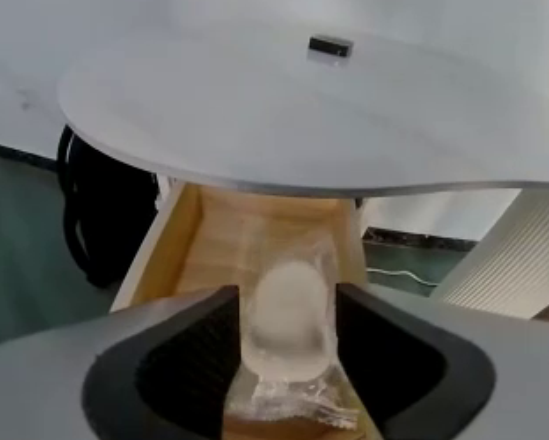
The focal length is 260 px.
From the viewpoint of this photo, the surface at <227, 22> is 55 cm away.
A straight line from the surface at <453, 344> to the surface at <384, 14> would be 70 cm long.
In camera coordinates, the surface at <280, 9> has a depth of 51 cm.
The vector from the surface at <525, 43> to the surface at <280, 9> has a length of 68 cm.
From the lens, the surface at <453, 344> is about 6 cm away.
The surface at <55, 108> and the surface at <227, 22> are 84 cm apart.
